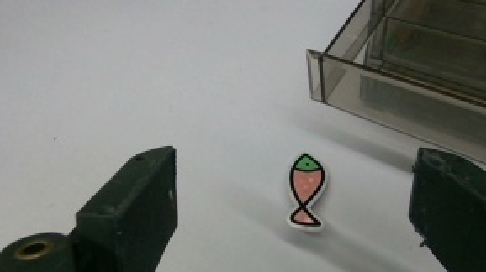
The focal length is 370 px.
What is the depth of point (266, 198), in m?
0.218
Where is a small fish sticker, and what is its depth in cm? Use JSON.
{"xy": [308, 175], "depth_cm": 21.9}
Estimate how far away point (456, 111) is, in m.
0.126
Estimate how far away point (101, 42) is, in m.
0.338
